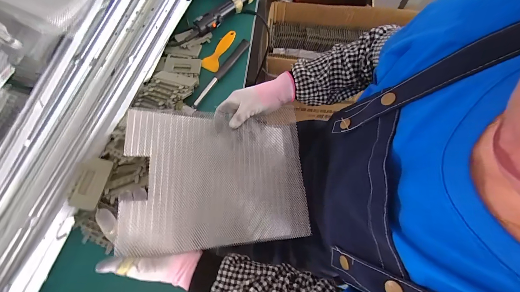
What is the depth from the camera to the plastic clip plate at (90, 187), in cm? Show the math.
Opposite edges: (100, 158), (80, 209)
Actual size across the view ≈ 9.7 cm
Apparent size = √((100 - 80)² + (209 - 158)²) = 55 px
Focal length ≈ 220 px
Depth = focal length × actual size / apparent size = 220 × 9.7 / 55 = 38.8 cm
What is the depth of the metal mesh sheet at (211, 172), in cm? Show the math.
Opposite edges: (117, 204), (307, 204)
Actual size across the view ≈ 36.7 cm
Apparent size = 307 - 117 = 190 px
Depth = focal length × actual size / apparent size = 220 × 36.7 / 190 = 42.5 cm
